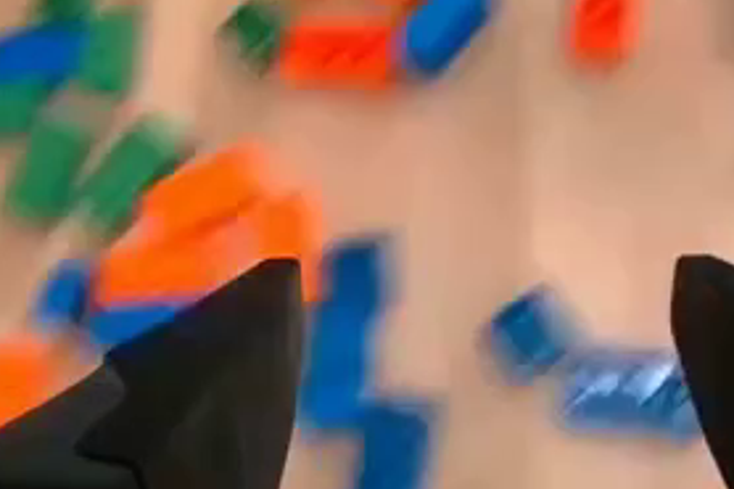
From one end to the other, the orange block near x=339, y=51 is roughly 64 mm.
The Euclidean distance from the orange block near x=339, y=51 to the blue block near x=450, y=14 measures 66 mm.
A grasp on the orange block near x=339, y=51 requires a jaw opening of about 37 mm.
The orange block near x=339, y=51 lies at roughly 485 mm from the camera.
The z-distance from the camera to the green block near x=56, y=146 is 491 mm.
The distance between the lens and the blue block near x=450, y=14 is 468 mm.
